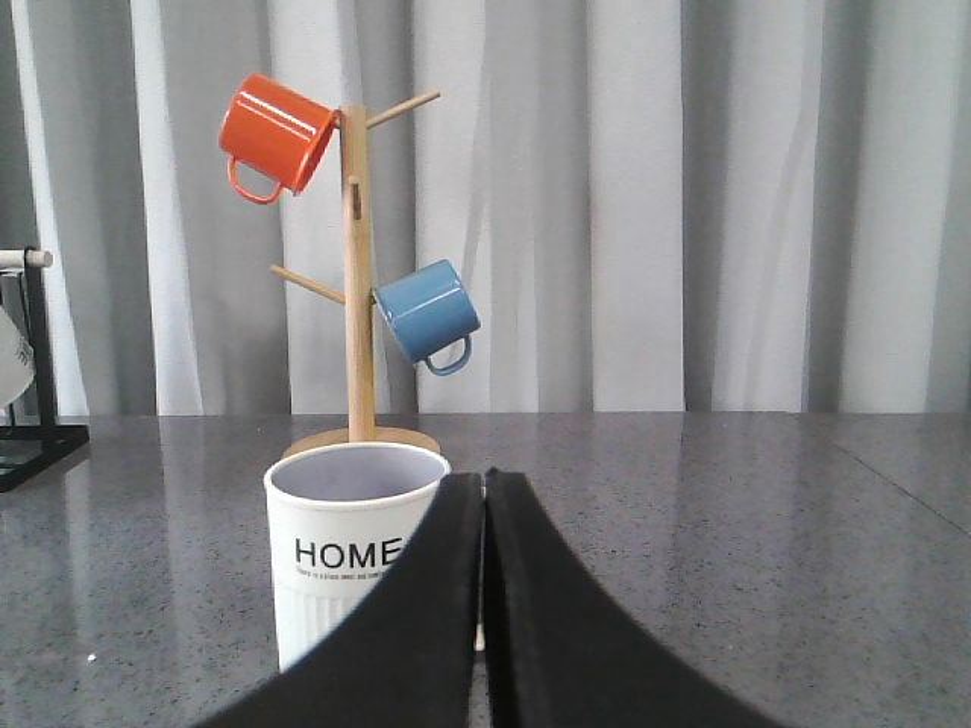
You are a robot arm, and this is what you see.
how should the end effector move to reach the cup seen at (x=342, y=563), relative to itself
Left 2.1 inches / down 3.9 inches / forward 5.1 inches

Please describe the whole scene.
A wooden mug tree holding an orange mug and a blue mug stands on a dark speckled surface, with a white container printed with the word HOME in front of it. Pale grey curtains hang in the background, and part of a black rack shows at the left edge. Dark gripper fingers reach in from the bottom of the view.

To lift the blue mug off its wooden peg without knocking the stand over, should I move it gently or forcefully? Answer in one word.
Gently

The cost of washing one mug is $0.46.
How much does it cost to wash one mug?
It costs $0.46 to wash one mug.

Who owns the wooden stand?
Can't tell from the photo.

